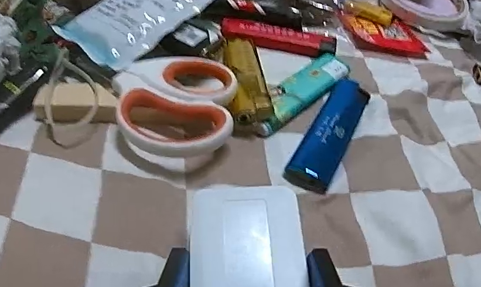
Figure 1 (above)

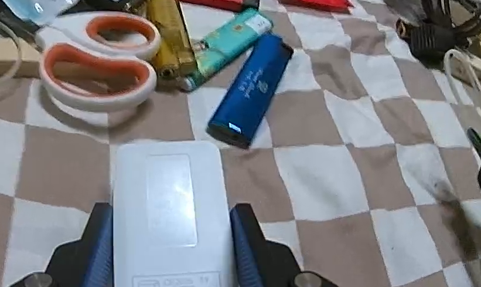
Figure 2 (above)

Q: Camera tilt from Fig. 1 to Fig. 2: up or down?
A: down
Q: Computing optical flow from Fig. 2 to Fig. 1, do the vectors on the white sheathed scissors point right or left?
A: right
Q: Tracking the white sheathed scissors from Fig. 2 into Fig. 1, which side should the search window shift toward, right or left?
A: right
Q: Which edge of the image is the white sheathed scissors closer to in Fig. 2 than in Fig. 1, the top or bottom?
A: top
